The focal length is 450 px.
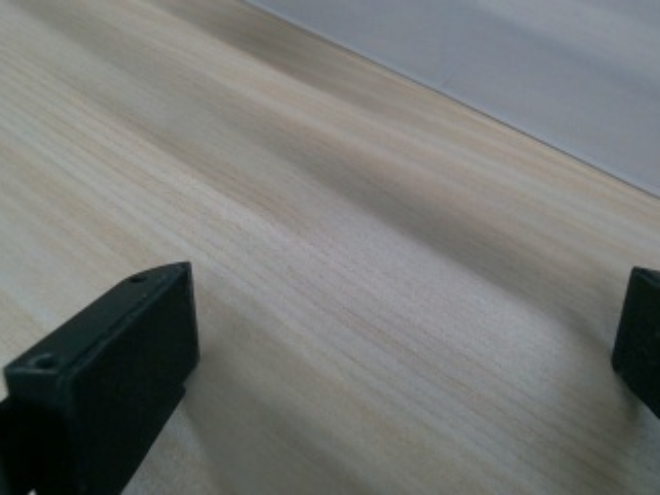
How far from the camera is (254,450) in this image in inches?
3.62

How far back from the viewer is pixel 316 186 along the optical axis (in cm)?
12.0

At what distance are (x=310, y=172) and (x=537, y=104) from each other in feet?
0.231

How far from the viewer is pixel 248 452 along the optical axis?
0.301 feet

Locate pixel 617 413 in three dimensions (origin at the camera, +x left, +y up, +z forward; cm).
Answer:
(-6.0, -3.5, 8.9)

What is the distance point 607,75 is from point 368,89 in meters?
0.074

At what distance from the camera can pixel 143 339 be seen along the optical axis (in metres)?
0.066

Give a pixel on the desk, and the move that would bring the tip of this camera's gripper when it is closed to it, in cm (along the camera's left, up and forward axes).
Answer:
(180,163), offset (5.8, 3.0, 1.5)

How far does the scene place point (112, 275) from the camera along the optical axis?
112mm

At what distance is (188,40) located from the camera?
0.493 feet

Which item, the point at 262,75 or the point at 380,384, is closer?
the point at 380,384

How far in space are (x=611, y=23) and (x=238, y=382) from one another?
0.526ft

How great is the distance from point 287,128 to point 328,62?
2.9 centimetres

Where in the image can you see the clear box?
(584, 83)

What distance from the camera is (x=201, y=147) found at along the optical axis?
12.9cm

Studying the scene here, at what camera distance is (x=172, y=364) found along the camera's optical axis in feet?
0.243

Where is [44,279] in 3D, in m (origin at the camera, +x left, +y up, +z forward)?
(0.069, -0.008, 0.114)

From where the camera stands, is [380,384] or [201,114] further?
[201,114]
